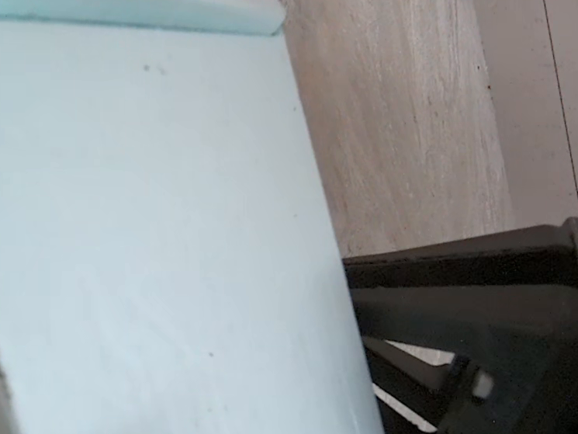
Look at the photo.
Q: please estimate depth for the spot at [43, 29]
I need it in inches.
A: Around 2.9 inches.
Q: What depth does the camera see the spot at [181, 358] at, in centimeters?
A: Roughly 8.5 centimeters.
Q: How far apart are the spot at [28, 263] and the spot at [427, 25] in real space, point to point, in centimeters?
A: Roughly 42.9 centimeters.
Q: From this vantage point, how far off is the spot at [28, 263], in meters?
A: 0.062 meters from the camera.
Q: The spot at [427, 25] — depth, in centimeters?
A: It's roughly 45.3 centimeters from the lens.
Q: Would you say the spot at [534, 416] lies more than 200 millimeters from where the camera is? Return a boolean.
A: false
